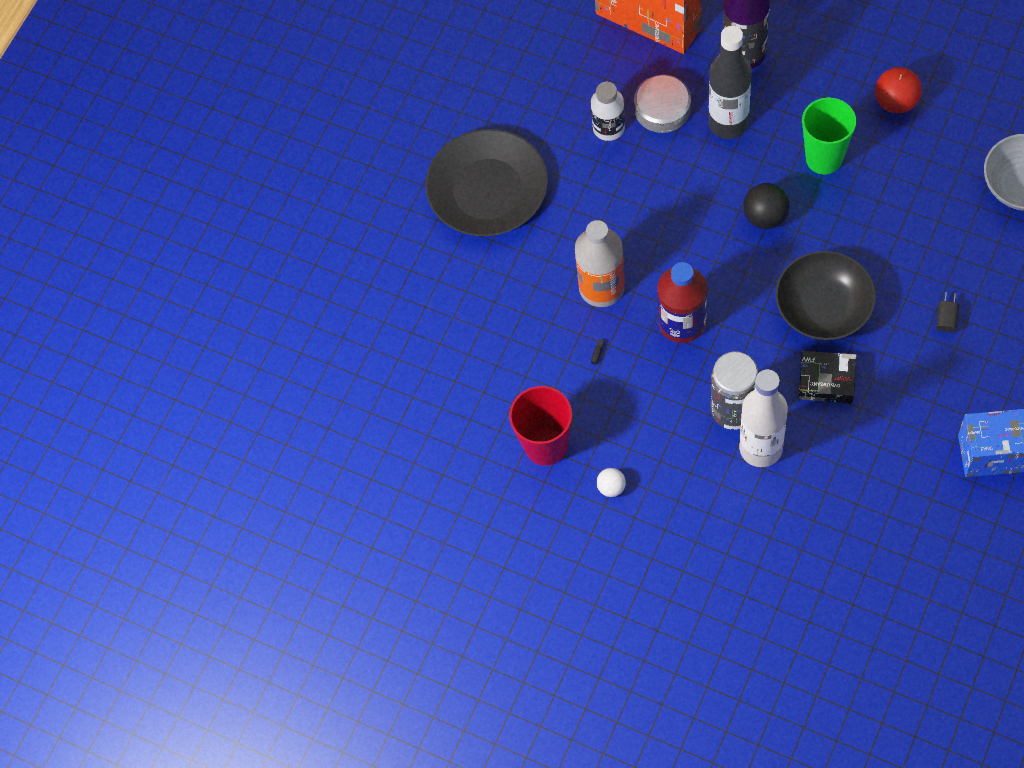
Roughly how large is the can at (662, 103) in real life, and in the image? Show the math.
True span ≈ 8.9 cm
Endpoints: (662, 75), (662, 132)
Apparent span = 132 - 75 = 57 px
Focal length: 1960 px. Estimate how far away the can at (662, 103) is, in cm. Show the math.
Distance from the camera = focal length × true span / apparent span = 1960 × 8.9 / 57 = 306.0 cm
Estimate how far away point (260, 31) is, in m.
3.08
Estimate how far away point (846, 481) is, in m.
2.70
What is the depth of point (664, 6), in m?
2.91
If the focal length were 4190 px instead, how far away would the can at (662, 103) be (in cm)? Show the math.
Distance from the camera = focal length × true span / apparent span = 4190 × 8.9 / 57 = 654.2 cm
